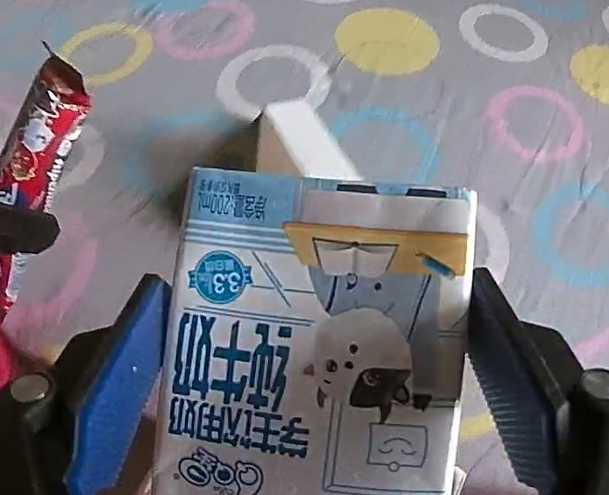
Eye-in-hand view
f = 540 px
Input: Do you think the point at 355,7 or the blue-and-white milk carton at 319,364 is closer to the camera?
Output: the blue-and-white milk carton at 319,364
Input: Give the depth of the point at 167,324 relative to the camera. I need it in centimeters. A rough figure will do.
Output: 11 centimeters
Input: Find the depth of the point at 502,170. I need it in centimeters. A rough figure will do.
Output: 45 centimeters
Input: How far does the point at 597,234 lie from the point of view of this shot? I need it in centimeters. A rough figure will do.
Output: 42 centimeters
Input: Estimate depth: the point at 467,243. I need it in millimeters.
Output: 106 millimeters
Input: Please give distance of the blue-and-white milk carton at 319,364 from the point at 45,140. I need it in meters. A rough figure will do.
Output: 0.13 meters
